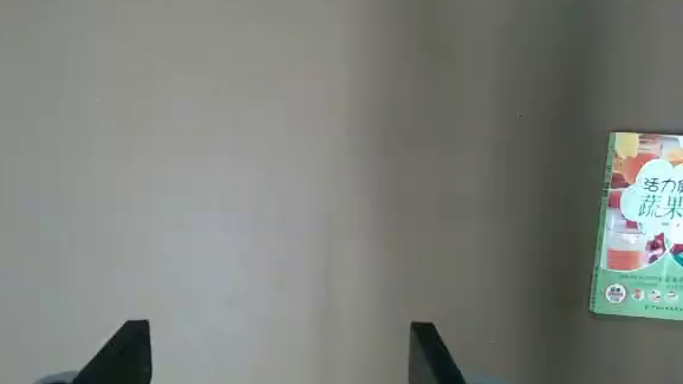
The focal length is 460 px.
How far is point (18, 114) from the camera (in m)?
0.60
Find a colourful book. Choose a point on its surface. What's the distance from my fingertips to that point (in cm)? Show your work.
Where the fingertips would meet: at (282, 330), depth ≈ 15.6 cm
Colourful book: at (637, 281), depth ≈ 59.6 cm
Forward = object depth − fingertip depth = 59.6 − 15.6 = 44.0 cm
Right of the fingertips ≈ 44.2 cm
Down from the fingertips ≈ 8.1 cm
Total distance = √(forward² + right² + down²) = √(44.0² + 44.2² + 8.1²) = 62.9 cm
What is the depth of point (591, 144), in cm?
59.3
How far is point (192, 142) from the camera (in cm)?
59.8
